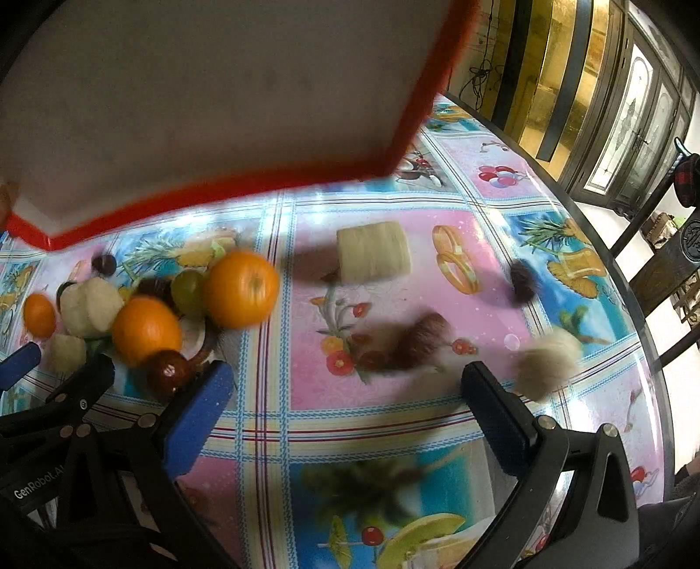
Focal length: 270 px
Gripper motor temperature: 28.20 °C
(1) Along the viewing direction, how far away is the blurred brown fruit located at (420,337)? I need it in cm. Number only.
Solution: 10.7
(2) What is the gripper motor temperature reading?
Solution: 28.20 °C
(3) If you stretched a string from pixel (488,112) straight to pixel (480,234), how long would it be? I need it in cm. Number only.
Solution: 138.2
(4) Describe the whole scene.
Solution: A table with a colourful patterned cover holds a cluster of orange, green, dark and pale pieces of food on the left, with a few more pieces spread out to the right. A white object with a red rim hangs over the far side of the table, and black gripper parts with blue pads reach in from the bottom. Doors with glass panels are visible in the background at the upper right.
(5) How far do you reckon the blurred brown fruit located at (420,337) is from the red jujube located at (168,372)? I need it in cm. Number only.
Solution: 10.4
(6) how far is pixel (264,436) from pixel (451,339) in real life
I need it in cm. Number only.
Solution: 9.7
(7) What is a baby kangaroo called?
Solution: A joey
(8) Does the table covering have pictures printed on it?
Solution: Yes, it has printed pictures on it.
